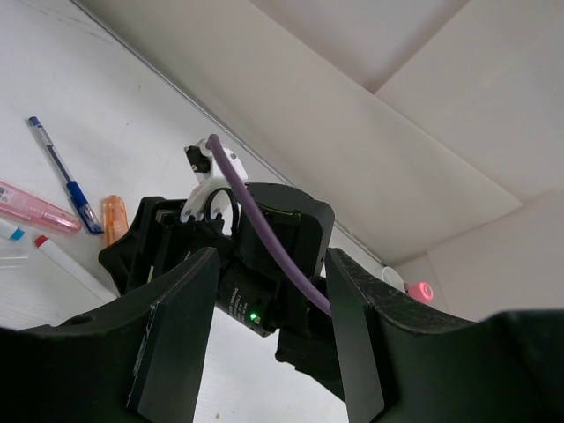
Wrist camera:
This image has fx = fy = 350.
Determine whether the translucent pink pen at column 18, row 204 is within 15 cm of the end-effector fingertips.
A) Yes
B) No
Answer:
B) No
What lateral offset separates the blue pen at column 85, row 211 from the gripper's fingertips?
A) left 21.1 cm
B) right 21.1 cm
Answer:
A) left 21.1 cm
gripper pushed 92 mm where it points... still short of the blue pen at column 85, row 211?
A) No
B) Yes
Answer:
B) Yes
